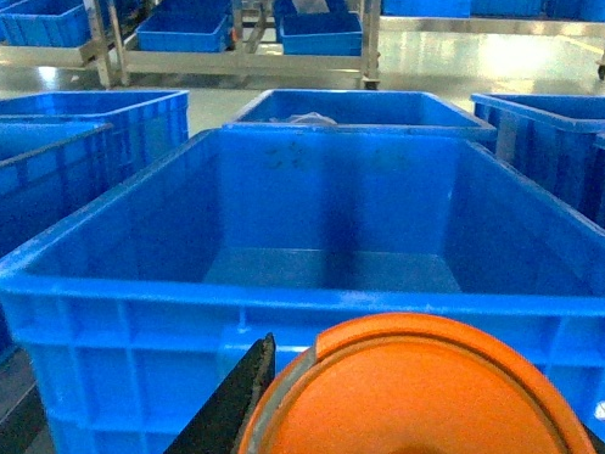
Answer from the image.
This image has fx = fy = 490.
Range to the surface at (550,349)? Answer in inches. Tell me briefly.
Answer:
Estimated at 8.1 inches.
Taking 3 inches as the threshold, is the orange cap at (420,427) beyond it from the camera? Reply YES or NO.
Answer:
NO.
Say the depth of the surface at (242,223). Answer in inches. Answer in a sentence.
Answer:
The camera is 24.8 inches from the surface at (242,223).
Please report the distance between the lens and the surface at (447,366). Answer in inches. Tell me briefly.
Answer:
Maybe 2.7 inches.
